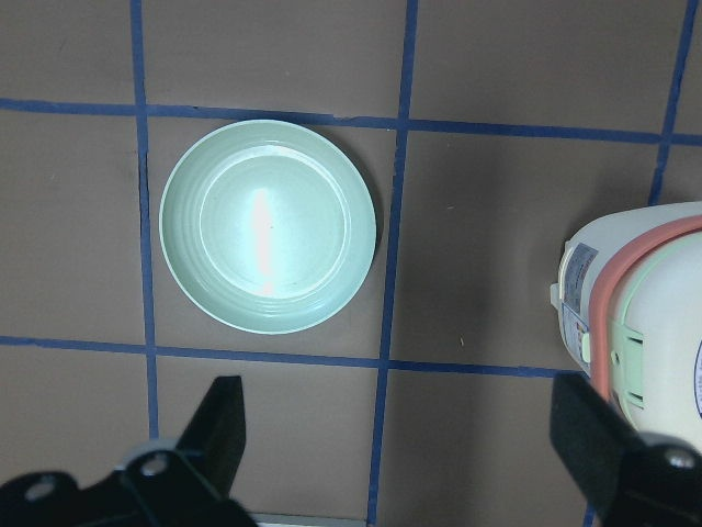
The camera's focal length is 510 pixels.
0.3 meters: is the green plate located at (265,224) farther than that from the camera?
Yes.
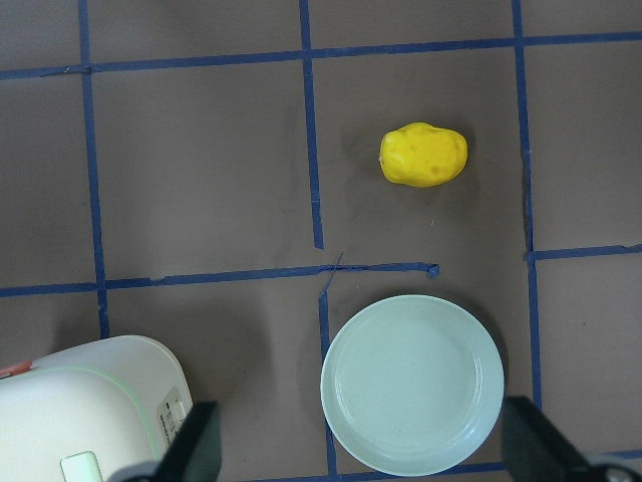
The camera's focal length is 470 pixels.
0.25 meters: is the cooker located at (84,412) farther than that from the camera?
Yes.
